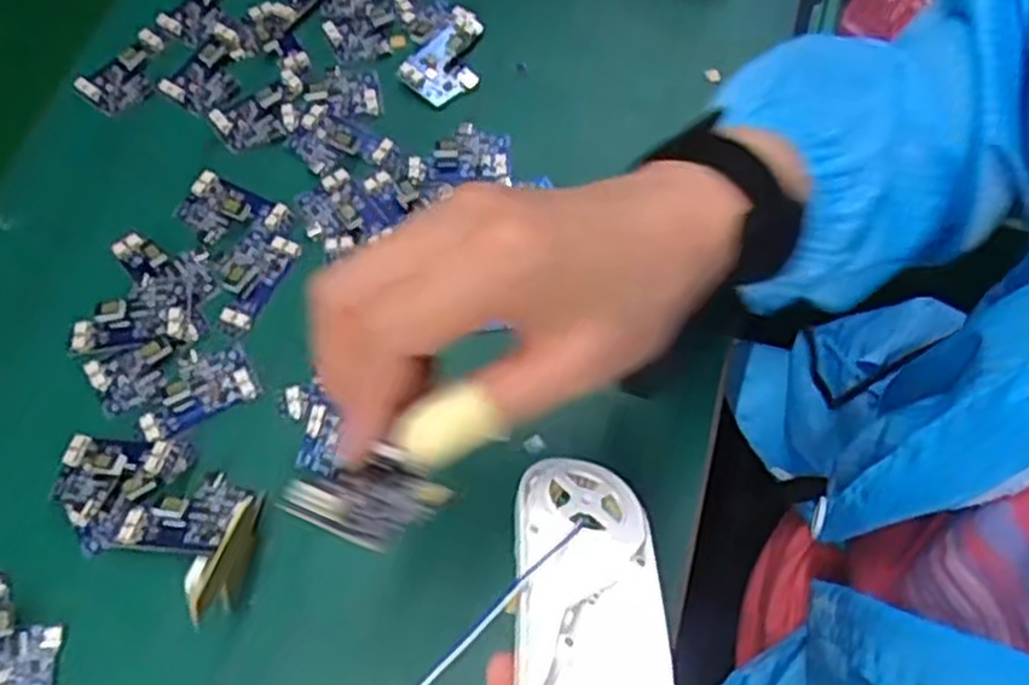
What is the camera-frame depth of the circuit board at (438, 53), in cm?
49.2
